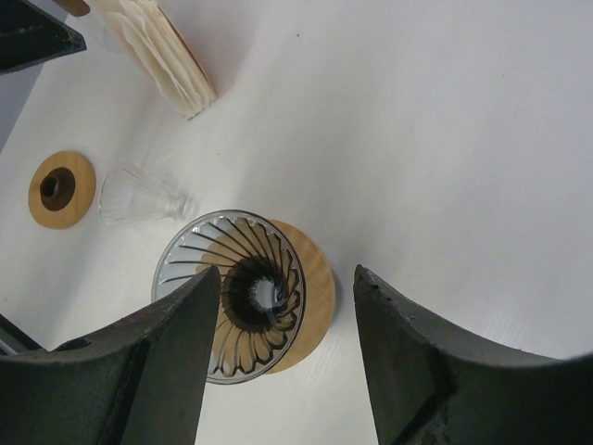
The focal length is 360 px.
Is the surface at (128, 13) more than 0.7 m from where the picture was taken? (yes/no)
No.
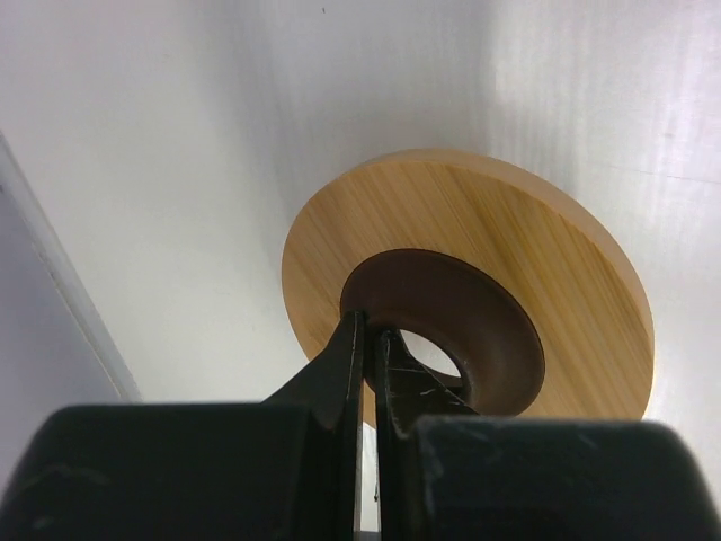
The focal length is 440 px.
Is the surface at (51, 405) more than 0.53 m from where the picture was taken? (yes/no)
No.
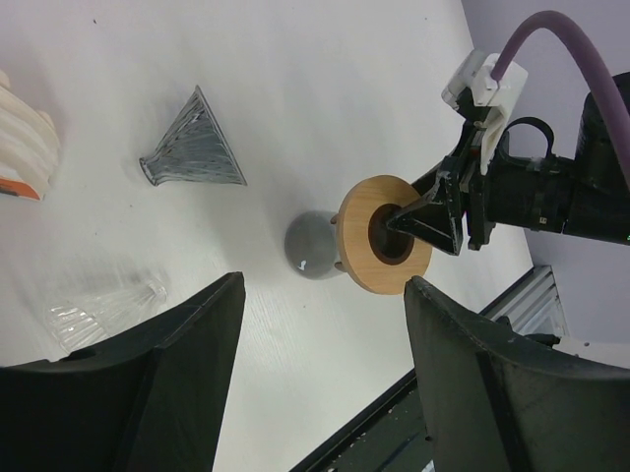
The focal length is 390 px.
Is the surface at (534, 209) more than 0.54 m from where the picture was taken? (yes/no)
No.
